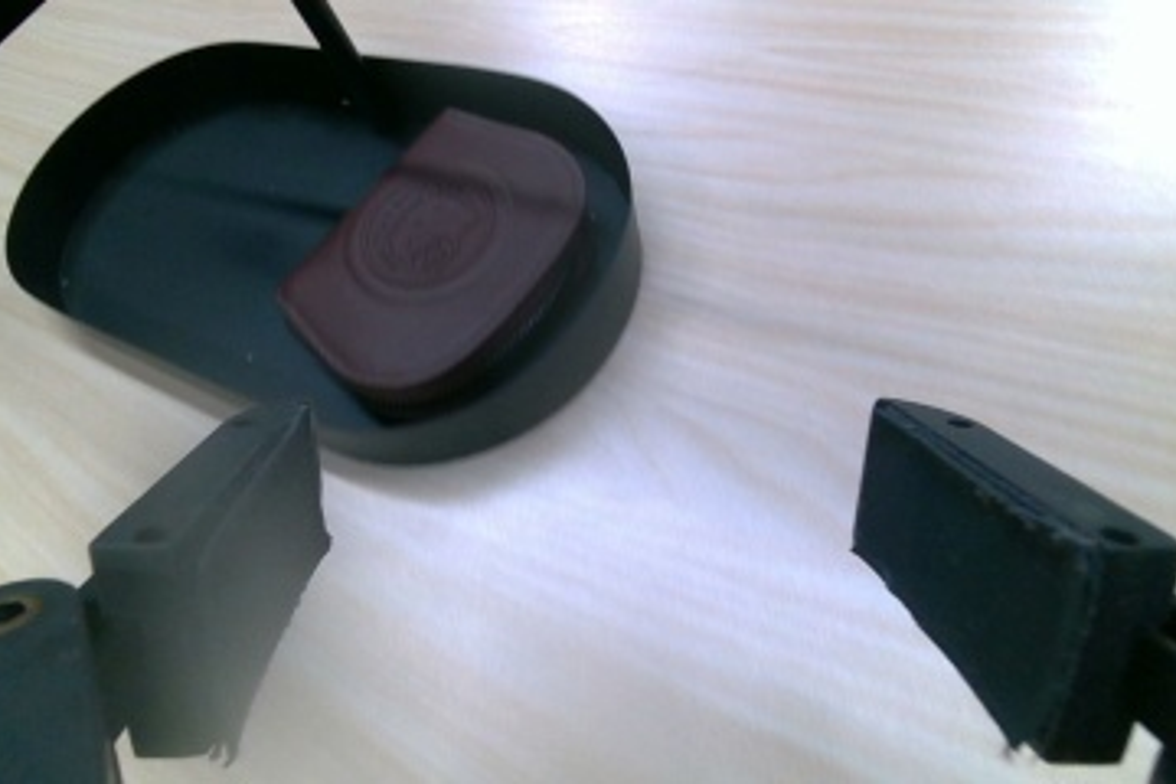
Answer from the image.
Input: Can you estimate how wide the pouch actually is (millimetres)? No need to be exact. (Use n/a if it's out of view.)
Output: 107 mm
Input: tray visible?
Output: Yes
